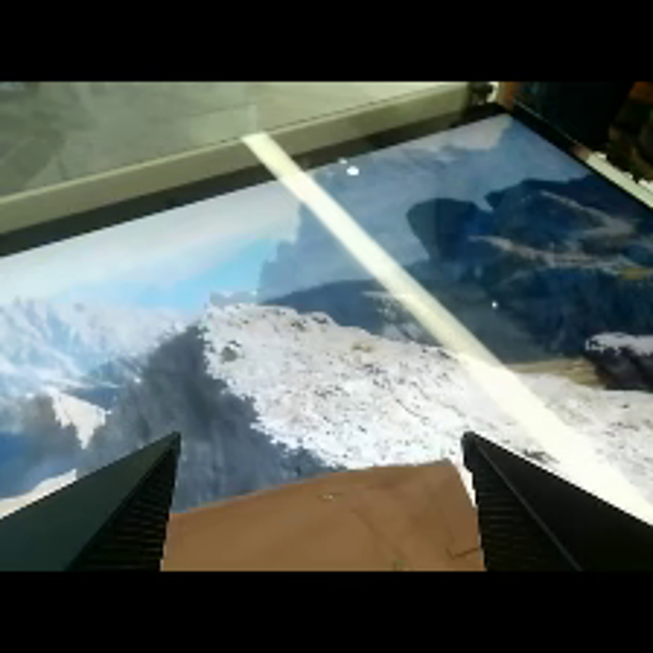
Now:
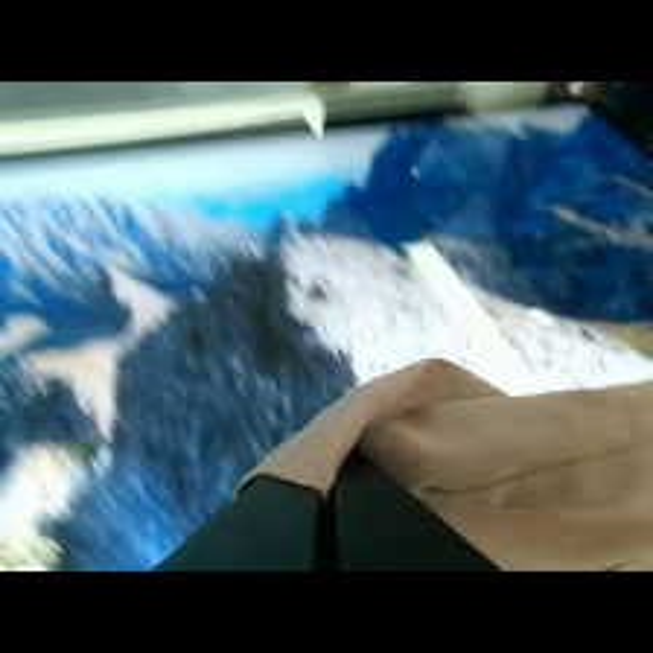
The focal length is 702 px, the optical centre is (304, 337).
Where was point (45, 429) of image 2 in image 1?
out of view
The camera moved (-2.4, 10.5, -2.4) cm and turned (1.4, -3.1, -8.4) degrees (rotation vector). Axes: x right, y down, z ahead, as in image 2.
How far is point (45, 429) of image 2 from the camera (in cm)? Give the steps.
Match in image 1: out of view, so can't triangulate
Depth ≈ 61.2 cm
